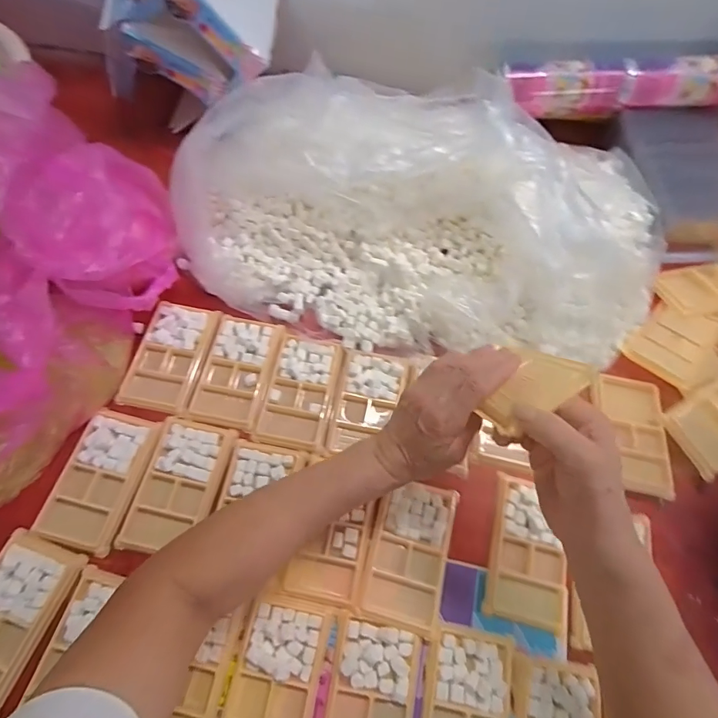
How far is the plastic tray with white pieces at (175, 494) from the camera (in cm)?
45.7
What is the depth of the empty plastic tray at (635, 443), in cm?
48.8
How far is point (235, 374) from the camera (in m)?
0.50
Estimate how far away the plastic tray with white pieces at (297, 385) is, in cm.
50.8
